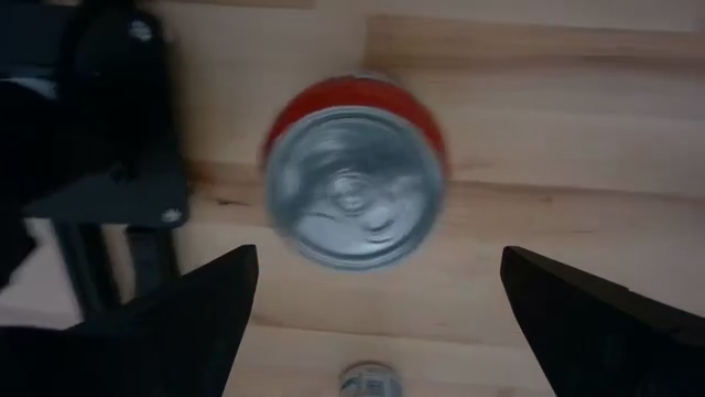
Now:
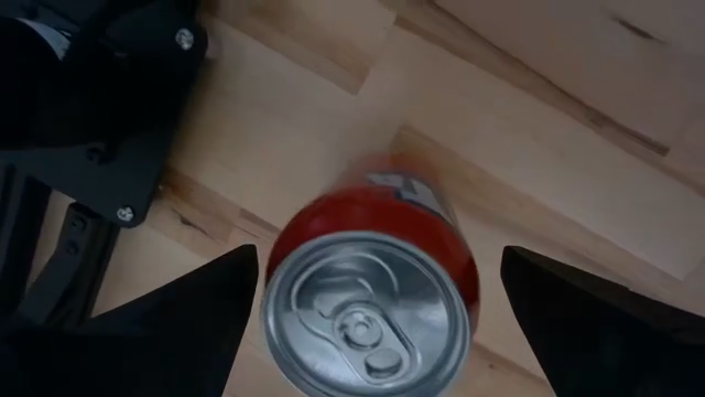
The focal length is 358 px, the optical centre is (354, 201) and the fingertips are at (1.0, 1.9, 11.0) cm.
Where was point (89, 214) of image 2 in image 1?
[144, 230]
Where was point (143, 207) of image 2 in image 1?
[183, 203]
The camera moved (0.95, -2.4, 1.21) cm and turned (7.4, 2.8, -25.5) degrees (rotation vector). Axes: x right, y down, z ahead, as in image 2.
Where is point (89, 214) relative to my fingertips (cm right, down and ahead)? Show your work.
Match in image 1: (144, 230)
Lens distortion: small
With the camera's turn undone = (144, 230) rotated by (-7.4, -2.8, 25.5) degrees = (118, 176)
Parallax in y = 176 - 214 = -38 px
Pixels from centre = 176 - 201 = -25 px
Depth = (focal length * move down - pixels from centre * move ahead) / parallax = (358 * (-2.4) - (-25) * 1.21) / (-38) = (-859.2 - (-30.25)) / (-38) = -828.95 / (-38) = 21.8 cm
Right of the camera: about -16.4 cm
Down from the camera: about 0.8 cm
From the fingertips = (right, down, depth) - fingertips = (-16.4, 0.8, 21.8) - (1.0, 1.9, 11.0) = (-17.4, -1.1, 10.8) cm
Between the fingers? no
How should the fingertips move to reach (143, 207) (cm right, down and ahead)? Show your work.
Match in image 1: (183, 203)
Lens distortion: small
With the camera's turn undone = (183, 203) rotated by (-7.4, -2.8, 25.5) degrees = (168, 169)
Parallax in y = 169 - 207 = -38 px
Pixels from centre = 169 - 201 = -32 px
Depth = (focal length * move down - pixels from centre * move ahead) / parallax = (358 * (-2.4) - (-32) * 1.21) / (-38) = (-859.2 - (-38.72)) / (-38) = -820.48 / (-38) = 21.6 cm
Right of the camera: about -12.9 cm
Down from the camera: about 0.4 cm
From the fingertips = (right, down, depth) - fingertips = (-12.9, 0.4, 21.6) - (1.0, 1.9, 11.0) = (-13.9, -1.5, 10.6) cm
Between the fingers? no
